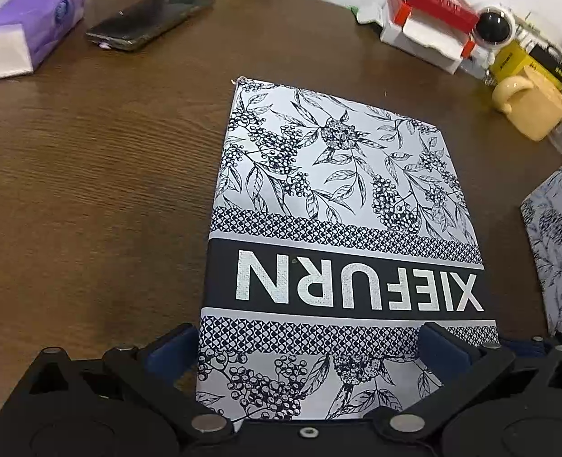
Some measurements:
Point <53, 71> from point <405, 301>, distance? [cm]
34.7 cm.

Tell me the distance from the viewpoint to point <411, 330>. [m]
0.140 m.

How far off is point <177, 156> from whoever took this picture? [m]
0.221 m.

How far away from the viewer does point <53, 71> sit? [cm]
24.3 cm.

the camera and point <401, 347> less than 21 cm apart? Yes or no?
Yes.

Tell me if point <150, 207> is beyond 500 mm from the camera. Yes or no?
No.

